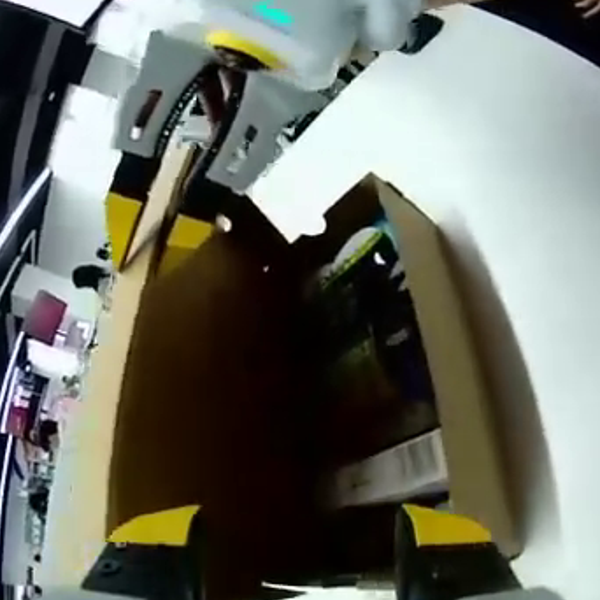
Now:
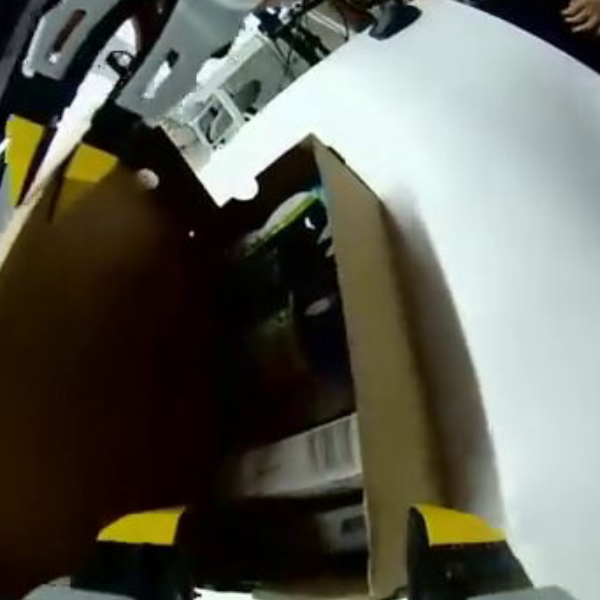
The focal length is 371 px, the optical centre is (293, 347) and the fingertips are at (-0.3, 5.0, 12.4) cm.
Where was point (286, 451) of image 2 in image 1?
[378, 465]
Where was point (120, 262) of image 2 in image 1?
[215, 308]
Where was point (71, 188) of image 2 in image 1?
[172, 254]
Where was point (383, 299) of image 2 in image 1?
[451, 325]
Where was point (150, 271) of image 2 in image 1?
[239, 312]
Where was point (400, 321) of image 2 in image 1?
[468, 345]
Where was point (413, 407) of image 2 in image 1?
[482, 419]
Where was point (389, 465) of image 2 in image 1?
[467, 471]
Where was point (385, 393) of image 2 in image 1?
[461, 411]
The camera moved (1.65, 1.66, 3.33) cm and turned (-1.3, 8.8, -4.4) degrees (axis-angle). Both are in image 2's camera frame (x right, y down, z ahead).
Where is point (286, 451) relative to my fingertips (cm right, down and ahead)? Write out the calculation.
In image 1: (378, 465)
Lens distortion: too large to triangulate
Depth by eye ~ 19.4 cm
Right of the camera ~ -0.4 cm
Down from the camera ~ 5.6 cm
From the fingertips = (right, down, depth) - fingertips = (-0.4, 5.6, 19.4) - (-0.3, 5.0, 12.4) = (-0.1, 0.6, 7.0) cm
If I closed now, would that point be between the fingertips? no
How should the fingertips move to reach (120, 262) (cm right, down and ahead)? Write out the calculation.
In image 1: (215, 308)
Lens distortion: too large to triangulate
Depth by eye ~ 21.2 cm
Right of the camera ~ -11.0 cm
Down from the camera ~ -5.4 cm
From the fingertips = (right, down, depth) - fingertips = (-11.0, -5.4, 21.2) - (-0.3, 5.0, 12.4) = (-10.7, -10.4, 8.8) cm
If I closed now, would that point be between the fingertips? no
